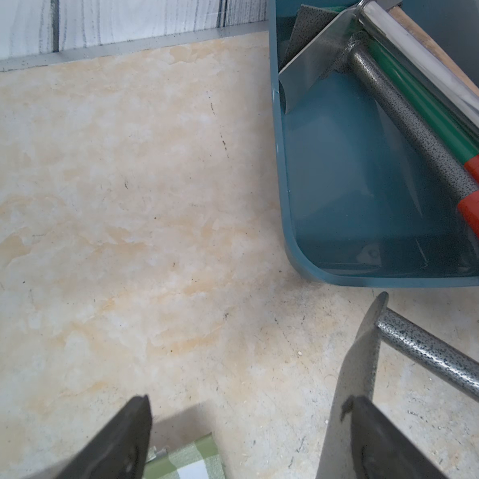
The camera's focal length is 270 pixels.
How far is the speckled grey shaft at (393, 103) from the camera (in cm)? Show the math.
True size ≈ 18.7 cm
Edge pixels: (350, 51), (468, 194)
Apparent size = √((468 - 350)² + (194 - 51)²) = 185 px
Depth = focal length · true size / apparent size = 270 · 18.7 / 185 = 27.3 cm
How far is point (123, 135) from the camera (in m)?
0.32
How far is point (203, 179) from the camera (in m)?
0.32
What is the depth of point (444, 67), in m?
0.25
